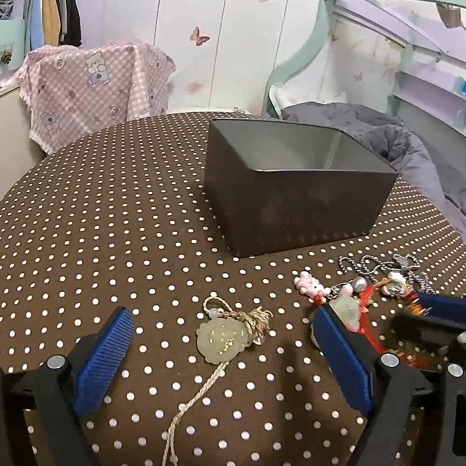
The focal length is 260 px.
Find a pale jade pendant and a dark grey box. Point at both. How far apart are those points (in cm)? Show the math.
Pale jade pendant: at (222, 339), depth: about 12.5 cm
Dark grey box: at (283, 185), depth: about 14.4 cm
Gap in the image plane: about 8.9 cm
Depth gap = 14.4 - 12.5 = 1.9 cm
Straight-line distance = sqrt(gap in the image plane^2 + depth gap^2) = sqrt(8.9^2 + 1.9^2) = 9.1 cm
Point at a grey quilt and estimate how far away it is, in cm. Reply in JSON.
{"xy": [411, 162], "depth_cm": 76.7}
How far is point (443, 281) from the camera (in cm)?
18.0
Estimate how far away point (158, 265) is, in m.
0.164
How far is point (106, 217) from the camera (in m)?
0.192
